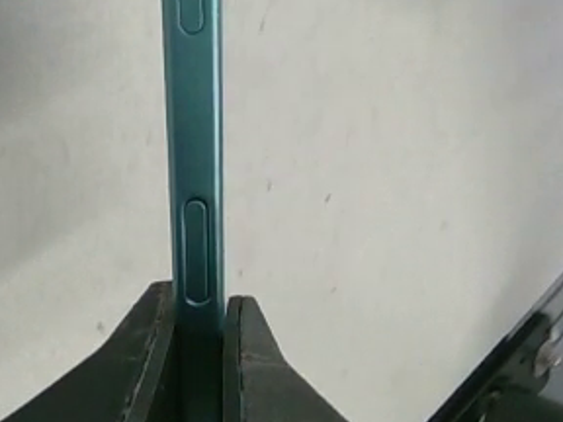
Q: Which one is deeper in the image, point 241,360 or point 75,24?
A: point 75,24
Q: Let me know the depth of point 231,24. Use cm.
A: about 30.0 cm
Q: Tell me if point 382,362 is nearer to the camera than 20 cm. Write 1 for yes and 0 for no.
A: 0
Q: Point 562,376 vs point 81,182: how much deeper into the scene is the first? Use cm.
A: about 40.7 cm
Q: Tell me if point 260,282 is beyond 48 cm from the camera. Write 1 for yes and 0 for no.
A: 0
